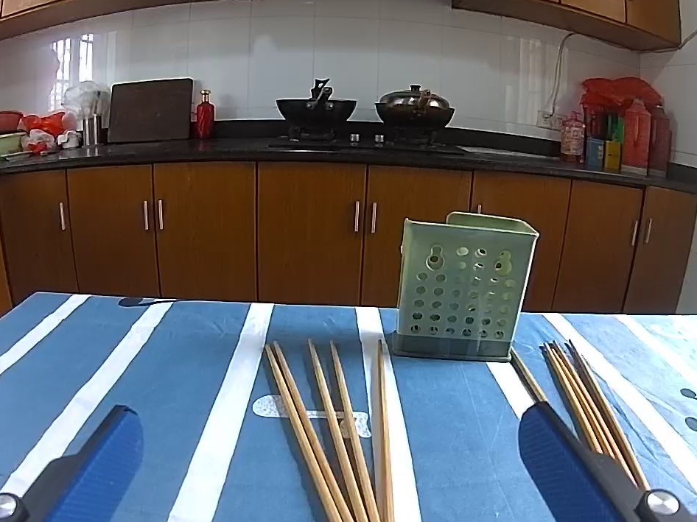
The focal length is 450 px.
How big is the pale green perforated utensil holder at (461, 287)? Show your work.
Physical size ~ 15.4 cm
Edges: (454, 359), (473, 213)
Size in pixels = sqrt((473 - 454)**2 + (359 - 213)**2) = 147 px
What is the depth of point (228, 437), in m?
0.323
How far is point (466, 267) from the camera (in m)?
0.416
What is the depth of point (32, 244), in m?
1.530
